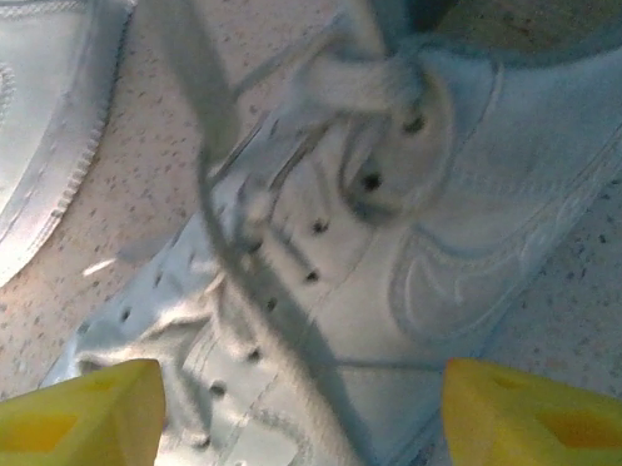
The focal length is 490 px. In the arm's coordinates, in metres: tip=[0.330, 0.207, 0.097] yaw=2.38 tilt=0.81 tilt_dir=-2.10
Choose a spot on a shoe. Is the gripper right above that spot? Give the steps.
Shoe: at (361, 246)
Going straight down, the gripper lands at: (327, 379)
Gap right in the picture ≈ 0.012 m
Gap up in the picture ≈ 0.027 m
Picture right, in the arm's axes = (cos(yaw), sin(yaw)) = (cos(2.38), sin(2.38)) = (-0.724, 0.690)
Picture up, in the arm's axes = (-sin(yaw), cos(yaw)) = (-0.690, -0.724)
Move = gap right × picture right + gap up × picture up = 0.012 × (-0.724, 0.690) + 0.027 × (-0.690, -0.724) = (-0.027, -0.011) m
New position = tip + move = (0.330, 0.207) + (-0.027, -0.011) = (0.303, 0.196) m
Length of the move = √((-0.027)² + (-0.011)²) = 0.029 m
Lined up (within 0.02 m)? 0.029 ≥ 0.02, so no
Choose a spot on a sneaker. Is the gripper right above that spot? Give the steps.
Sneaker: at (13, 1)
Going straight down, the gripper lands at: (327, 379)
Gap right in the picture ≈ -0.116 m
Gap up in the picture ≈ 0.133 m
Picture right, in the arm's axes = (cos(yaw), sin(yaw)) = (cos(2.38), sin(2.38)) = (-0.724, 0.690)
Picture up, in the arm's axes = (-sin(yaw), cos(yaw)) = (-0.690, -0.724)
Move = gap right × picture right + gap up × picture up = -0.116 × (-0.724, 0.690) + 0.133 × (-0.690, -0.724) = (-0.008, -0.176) m
New position = tip + move = (0.330, 0.207) + (-0.008, -0.176) = (0.322, 0.031) m
Length of the move = √((-0.008)² + (-0.176)²) = 0.176 m
Lined up (within 0.02 m)? 0.176 ≥ 0.02, so no
